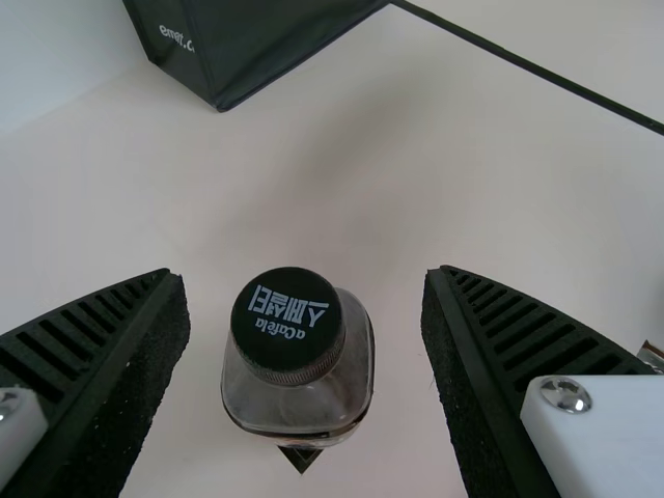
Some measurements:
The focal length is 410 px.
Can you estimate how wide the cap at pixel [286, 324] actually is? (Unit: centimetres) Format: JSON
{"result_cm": 3.7}
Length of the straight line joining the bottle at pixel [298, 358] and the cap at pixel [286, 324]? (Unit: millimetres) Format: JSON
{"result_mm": 12}
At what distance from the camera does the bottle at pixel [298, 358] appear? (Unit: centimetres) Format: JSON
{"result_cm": 13.2}
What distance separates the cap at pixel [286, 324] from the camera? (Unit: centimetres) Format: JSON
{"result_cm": 13.7}
